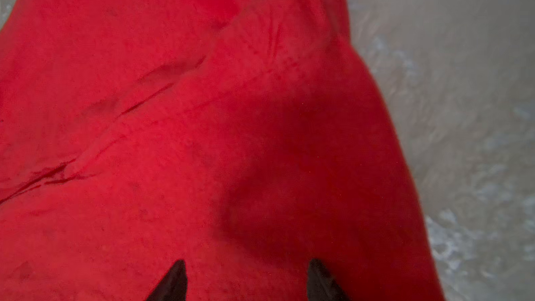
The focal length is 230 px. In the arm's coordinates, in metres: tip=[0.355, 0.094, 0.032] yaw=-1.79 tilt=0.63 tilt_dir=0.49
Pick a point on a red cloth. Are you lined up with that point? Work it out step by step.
Red cloth: pixel (164, 121)
Going straight down, the gripper lands at: (256, 265)
Gap right in the picture ~ -0.048 m
Gap up in the picture ~ 0.065 m
Picture right, in the arm's axes = (cos(yaw), sin(yaw)) = (cos(-1.79), sin(-1.79)) = (-0.217, -0.976)
Picture up, in the arm's axes = (-sin(yaw), cos(yaw)) = (0.976, -0.217)
Move = gap right * picture right + gap up * picture up = -0.048 * (-0.217, -0.976) + 0.065 * (0.976, -0.217) = (0.074, 0.033) m
New position = tip + move = (0.355, 0.094) + (0.074, 0.033) = (0.429, 0.127) m
Distance to move = sqrt(0.074**2 + 0.033**2) = 0.081 m
Lined up (within 0.02 m)? 0.081 >= 0.02, so no
